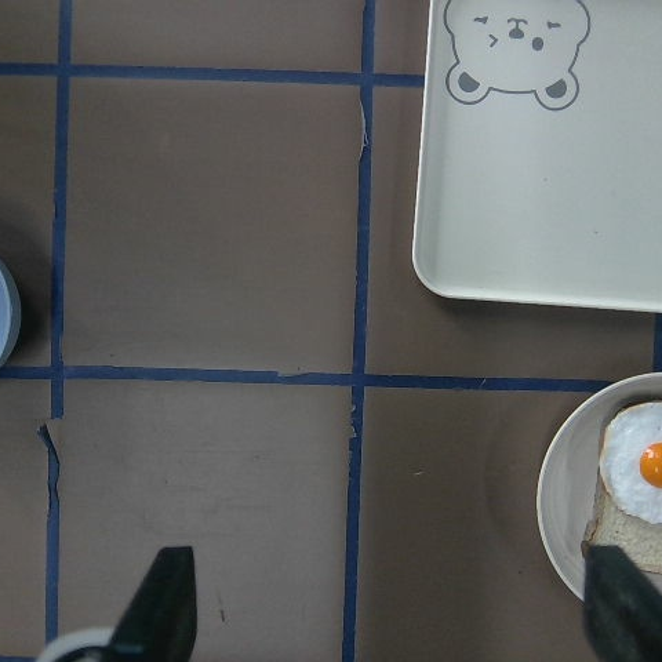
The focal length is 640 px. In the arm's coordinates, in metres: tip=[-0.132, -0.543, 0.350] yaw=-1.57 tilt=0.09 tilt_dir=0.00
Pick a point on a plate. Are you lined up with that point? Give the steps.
Plate: pixel (564, 482)
Spot straight below the gripper: (350, 396)
Error right in the picture ≈ 0.169 m
Error up in the picture ≈ -0.066 m
Picture right, in the arm's axes = (cos(yaw), sin(yaw)) = (cos(-1.57), sin(-1.57)) = (0.001, -1.000)
Picture up, in the arm's axes = (-sin(yaw), cos(yaw)) = (1.000, 0.001)
Move = error right * picture right + error up * picture up = 0.169 * (0.001, -1.000) + (-0.066) * (1.000, 0.001) = (-0.066, -0.169) m
Goal = tip + move = (-0.132, -0.543) + (-0.066, -0.169) = (-0.198, -0.712) m
Length of the move = sqrt((-0.066)^2 + (-0.169)^2) = 0.181 m
Lined up (within 0.02 m)? 0.181 >= 0.02, so no
